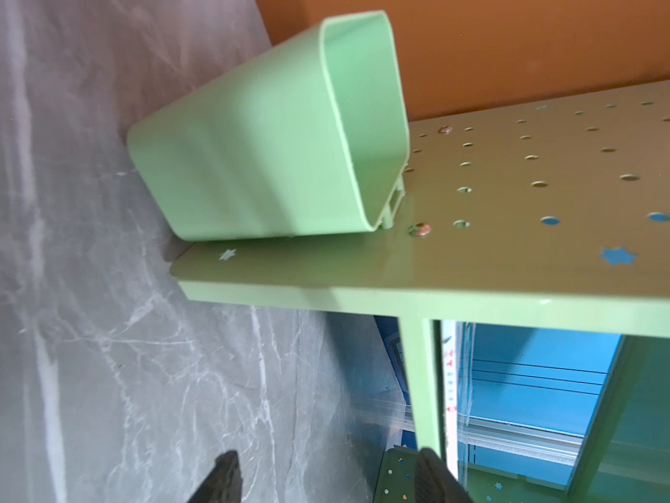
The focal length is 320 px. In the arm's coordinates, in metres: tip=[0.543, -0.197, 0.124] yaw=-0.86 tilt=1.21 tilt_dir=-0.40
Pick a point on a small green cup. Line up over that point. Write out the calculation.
Small green cup: at (270, 135)
Going straight down, the gripper lands at: (93, 412)
Offset right in the picture ≈ 0.004 m
Offset up in the picture ≈ 0.094 m
Picture right, in the arm's axes = (cos(yaw), sin(yaw)) = (cos(-0.86), sin(-0.86)) = (0.652, -0.758)
Picture up, in the arm's axes = (-sin(yaw), cos(yaw)) = (0.758, 0.652)
Move = offset right × picture right + offset up × picture up = 0.004 × (0.652, -0.758) + 0.094 × (0.758, 0.652) = (0.074, 0.058) m
Goal = tip + move = (0.543, -0.197) + (0.074, 0.058) = (0.617, -0.139) m
Distance to move = √(0.074² + 0.058²) = 0.094 m
Lined up to begin with (within 0.02 m)? 0.094 ≥ 0.02, so no
